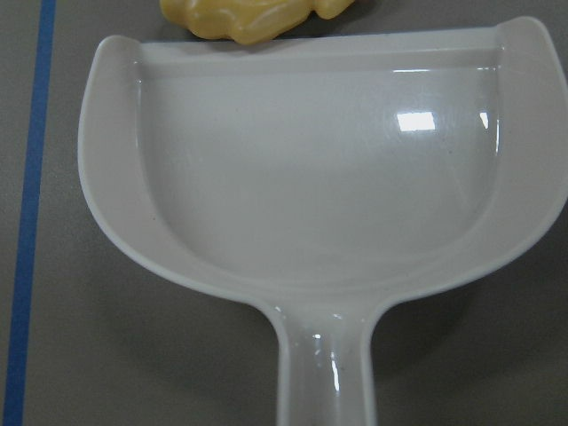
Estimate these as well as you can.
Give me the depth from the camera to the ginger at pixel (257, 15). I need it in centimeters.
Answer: 23.4 centimeters.
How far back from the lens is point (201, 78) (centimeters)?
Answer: 24.7 centimeters.
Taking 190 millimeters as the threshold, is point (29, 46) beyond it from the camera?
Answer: Yep.
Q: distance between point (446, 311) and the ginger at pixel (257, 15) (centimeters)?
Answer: 18.8 centimeters.
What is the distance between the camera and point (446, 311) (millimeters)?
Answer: 201 millimeters.
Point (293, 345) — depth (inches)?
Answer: 5.5 inches.
